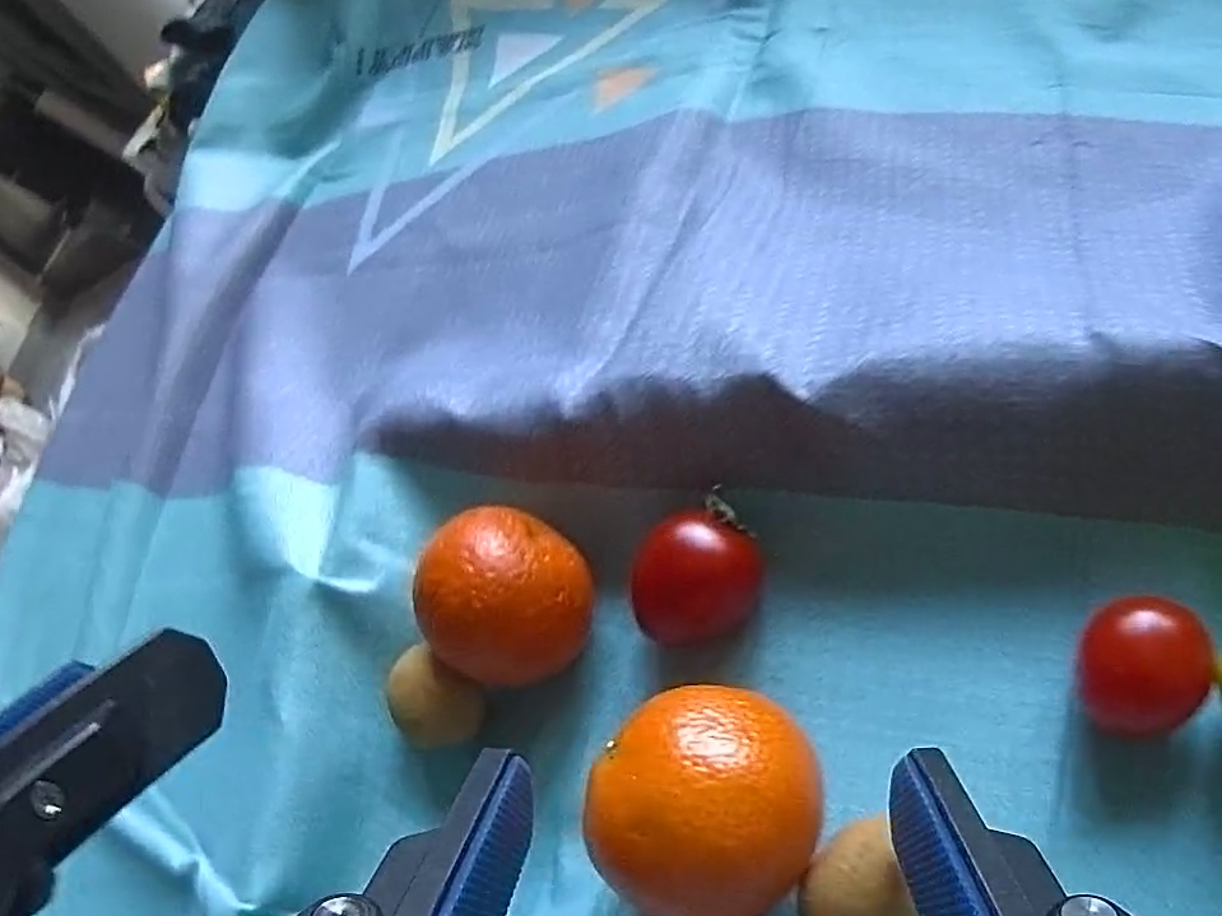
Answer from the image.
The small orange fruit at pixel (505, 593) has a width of 41 millimeters.
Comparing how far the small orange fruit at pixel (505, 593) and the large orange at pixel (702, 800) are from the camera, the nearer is the large orange.
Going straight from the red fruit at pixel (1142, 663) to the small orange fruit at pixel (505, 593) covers 127 millimeters.
